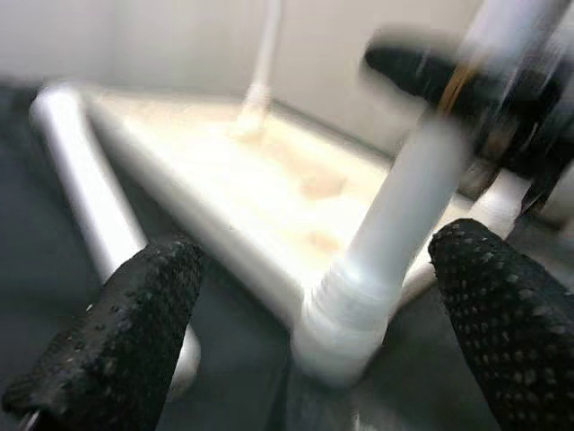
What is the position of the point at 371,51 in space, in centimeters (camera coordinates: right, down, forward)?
(3.9, -7.7, 17.2)

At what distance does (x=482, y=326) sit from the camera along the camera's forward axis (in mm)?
74

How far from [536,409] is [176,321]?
0.069 m

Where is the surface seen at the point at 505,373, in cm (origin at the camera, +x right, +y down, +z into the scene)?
(4.0, 2.9, 6.7)

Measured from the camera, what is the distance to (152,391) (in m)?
0.067

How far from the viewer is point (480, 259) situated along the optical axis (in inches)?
3.09

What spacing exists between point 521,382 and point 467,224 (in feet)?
0.130

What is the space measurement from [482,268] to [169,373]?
0.069m

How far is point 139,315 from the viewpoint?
64 millimetres

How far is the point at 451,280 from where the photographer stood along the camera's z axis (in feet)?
0.289

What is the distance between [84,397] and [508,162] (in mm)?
180

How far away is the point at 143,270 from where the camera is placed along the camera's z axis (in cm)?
7.3

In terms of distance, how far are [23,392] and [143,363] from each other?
17 mm

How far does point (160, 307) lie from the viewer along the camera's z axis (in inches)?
2.80

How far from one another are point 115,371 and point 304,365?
0.693 ft

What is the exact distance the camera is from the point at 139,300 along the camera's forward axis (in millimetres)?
65

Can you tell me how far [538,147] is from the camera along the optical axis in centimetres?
15.9

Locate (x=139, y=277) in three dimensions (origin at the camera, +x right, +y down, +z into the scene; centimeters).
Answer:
(-2.9, 1.2, 7.1)
